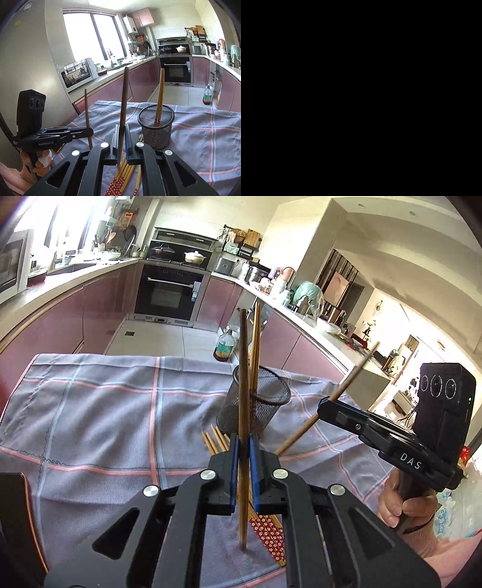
How much distance separates the camera from the spot at <394, 452> in m? Leave out the unit.
0.09

What's the distance to the dark brown chopstick at <243, 376> from the camera position in m? Leave out the unit.
0.11

Could you figure out which of the spot at <361, 312> and the spot at <325, 254> is farther away?
spot at <361, 312>

